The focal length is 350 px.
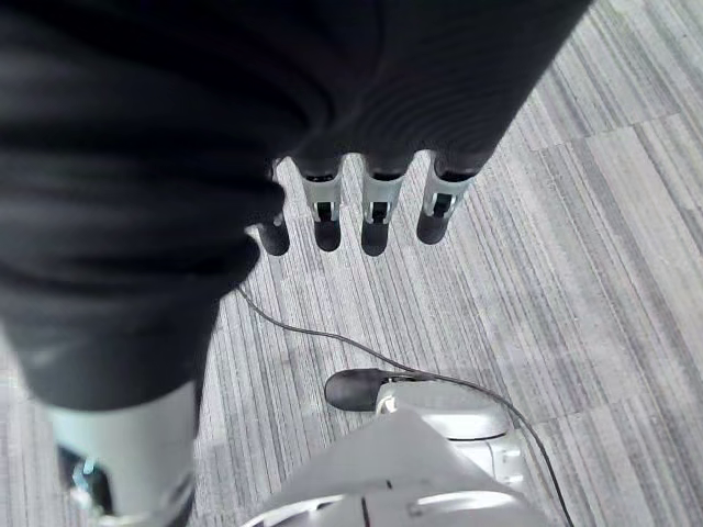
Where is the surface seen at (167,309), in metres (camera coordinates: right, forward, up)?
(-0.029, 0.060, -0.005)

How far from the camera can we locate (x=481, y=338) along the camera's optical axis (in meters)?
0.609

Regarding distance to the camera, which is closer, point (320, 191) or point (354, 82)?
point (354, 82)

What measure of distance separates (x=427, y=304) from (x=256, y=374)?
1.089 ft

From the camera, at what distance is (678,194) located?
64.7 cm

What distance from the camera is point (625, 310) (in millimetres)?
604

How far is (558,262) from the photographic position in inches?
24.82

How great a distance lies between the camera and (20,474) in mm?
620

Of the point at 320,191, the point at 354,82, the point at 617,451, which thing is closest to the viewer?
the point at 354,82

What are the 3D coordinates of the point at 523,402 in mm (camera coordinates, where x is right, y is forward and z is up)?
(314, 581, -202)

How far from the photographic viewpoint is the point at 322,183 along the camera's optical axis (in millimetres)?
152

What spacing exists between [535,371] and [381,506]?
542mm

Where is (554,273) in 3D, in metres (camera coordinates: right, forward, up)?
(0.394, 0.626, 0.013)

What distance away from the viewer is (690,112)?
687 millimetres

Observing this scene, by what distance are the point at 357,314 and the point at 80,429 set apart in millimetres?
584

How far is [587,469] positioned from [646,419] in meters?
0.132

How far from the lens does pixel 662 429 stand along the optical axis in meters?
0.558

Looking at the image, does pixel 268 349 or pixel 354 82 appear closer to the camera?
pixel 354 82

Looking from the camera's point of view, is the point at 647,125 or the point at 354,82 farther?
the point at 647,125

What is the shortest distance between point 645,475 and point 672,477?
2.00 inches

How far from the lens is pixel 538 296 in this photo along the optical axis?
61.9cm

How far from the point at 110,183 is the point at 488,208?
71.1 cm

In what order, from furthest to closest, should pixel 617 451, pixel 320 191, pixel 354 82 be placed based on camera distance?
1. pixel 617 451
2. pixel 320 191
3. pixel 354 82
